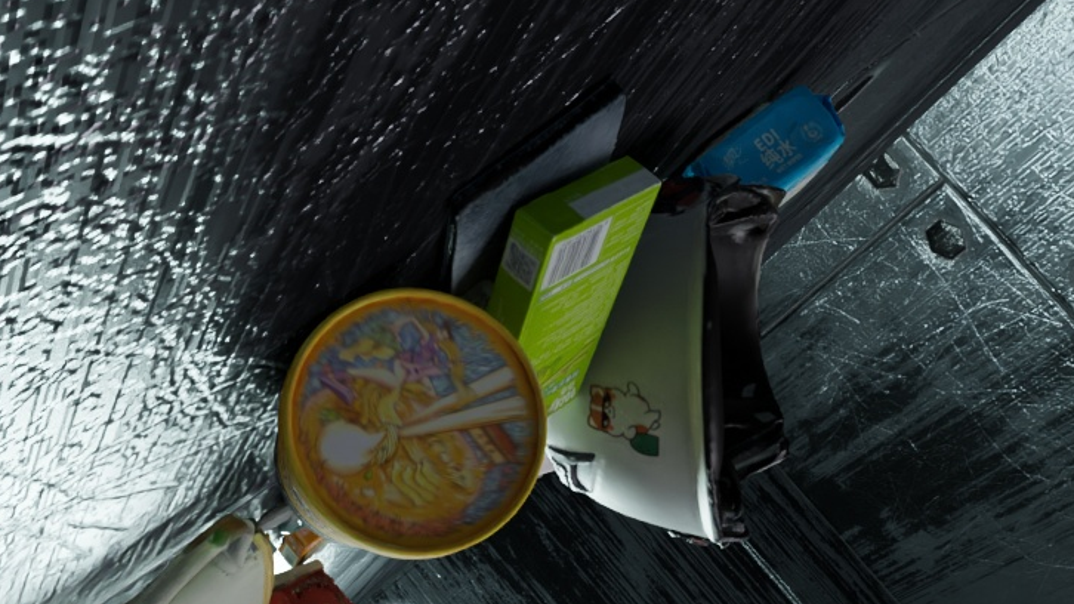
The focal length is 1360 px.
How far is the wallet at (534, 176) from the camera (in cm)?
64.0
